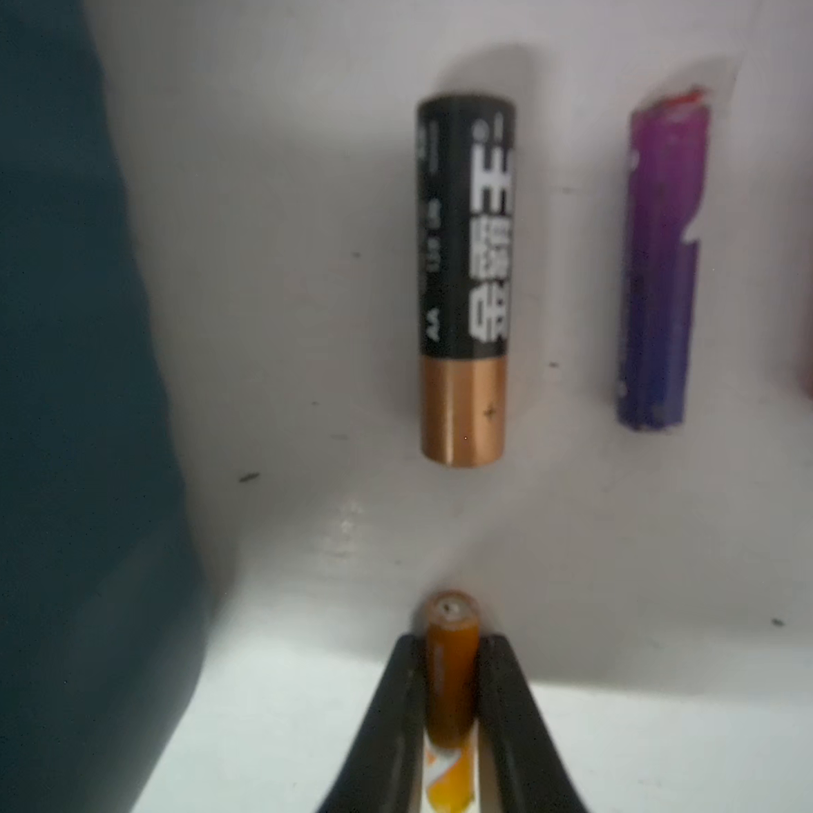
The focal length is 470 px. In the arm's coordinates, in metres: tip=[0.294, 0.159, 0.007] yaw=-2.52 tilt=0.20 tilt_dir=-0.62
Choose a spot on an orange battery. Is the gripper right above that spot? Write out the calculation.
Orange battery: pixel (450, 673)
Where the gripper would land: (441, 662)
Error right in the picture ~ 0.002 m
Error up in the picture ~ 0.007 m (as if seen from straight overhead; perspective puts the point's pixel below the landing spot)
Picture right, in the arm's axes = (cos(yaw), sin(yaw)) = (cos(-2.52), sin(-2.52)) = (-0.813, -0.582)
Picture up, in the arm's axes = (-sin(yaw), cos(yaw)) = (0.582, -0.813)
Move = error right * picture right + error up * picture up = 0.002 * (-0.813, -0.582) + 0.007 * (0.582, -0.813) = (0.002, -0.007) m
Goal = tip + move = (0.294, 0.159) + (0.002, -0.007) = (0.296, 0.152) m
Distance to move = sqrt(0.002**2 + (-0.007)**2) = 0.007 m
Lined up (within 0.02 m)? 0.007 < 0.02, so yes
